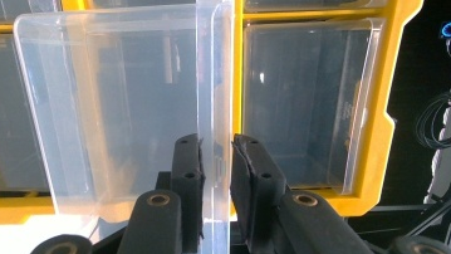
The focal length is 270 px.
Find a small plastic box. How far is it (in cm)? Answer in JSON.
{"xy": [310, 59], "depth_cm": 18.1}
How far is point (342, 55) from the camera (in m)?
0.178
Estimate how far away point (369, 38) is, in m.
0.168
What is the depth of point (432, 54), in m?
1.618
